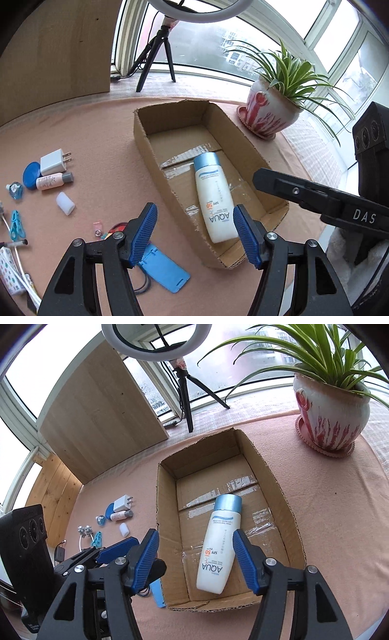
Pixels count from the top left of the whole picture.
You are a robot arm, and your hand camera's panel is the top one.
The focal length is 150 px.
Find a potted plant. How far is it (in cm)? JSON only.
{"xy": [272, 116], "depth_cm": 32.0}
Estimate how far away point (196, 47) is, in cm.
43.5
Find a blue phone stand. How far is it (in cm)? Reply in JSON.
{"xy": [162, 270], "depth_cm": 15.4}
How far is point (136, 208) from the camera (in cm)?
19.3
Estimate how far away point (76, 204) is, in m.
0.160
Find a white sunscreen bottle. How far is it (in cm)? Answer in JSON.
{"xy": [215, 199], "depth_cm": 20.1}
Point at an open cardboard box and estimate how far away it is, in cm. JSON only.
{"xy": [155, 167], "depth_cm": 18.4}
